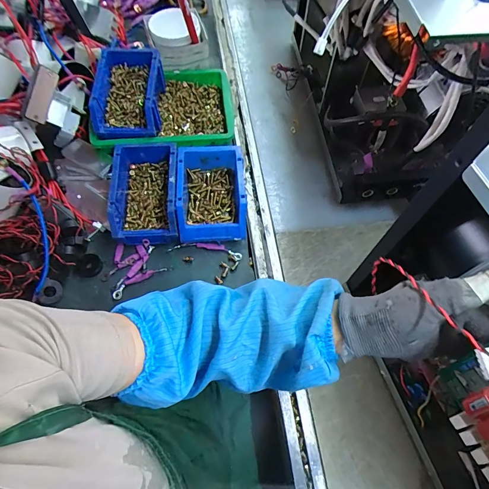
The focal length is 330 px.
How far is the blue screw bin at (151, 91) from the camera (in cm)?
58.9
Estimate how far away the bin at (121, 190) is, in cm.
55.5
